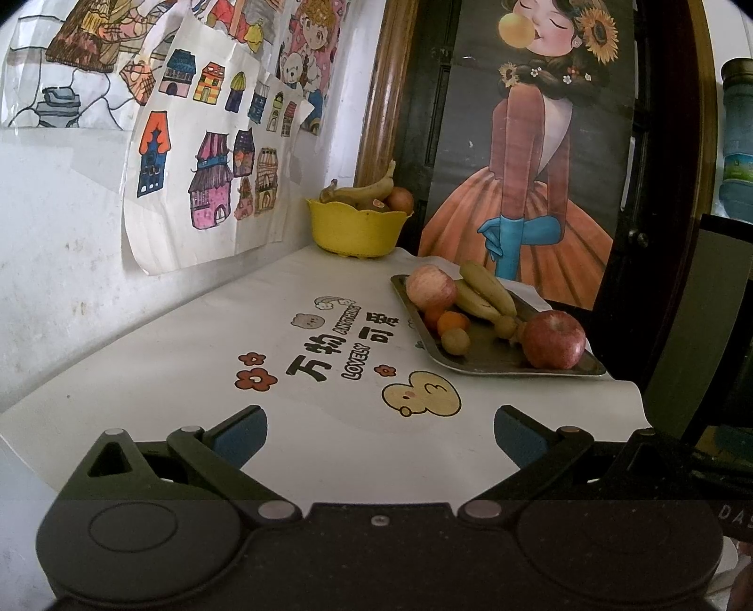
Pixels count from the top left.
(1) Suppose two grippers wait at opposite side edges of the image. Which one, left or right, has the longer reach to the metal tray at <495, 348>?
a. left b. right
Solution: a.
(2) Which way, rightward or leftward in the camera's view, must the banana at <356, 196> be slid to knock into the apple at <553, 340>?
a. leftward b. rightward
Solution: b.
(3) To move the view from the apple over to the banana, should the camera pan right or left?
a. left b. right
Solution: a.
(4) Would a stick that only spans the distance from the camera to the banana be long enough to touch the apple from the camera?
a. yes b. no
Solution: a.
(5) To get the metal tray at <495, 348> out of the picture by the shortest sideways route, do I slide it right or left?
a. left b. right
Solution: b.
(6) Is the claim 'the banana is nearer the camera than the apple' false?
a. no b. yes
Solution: b.
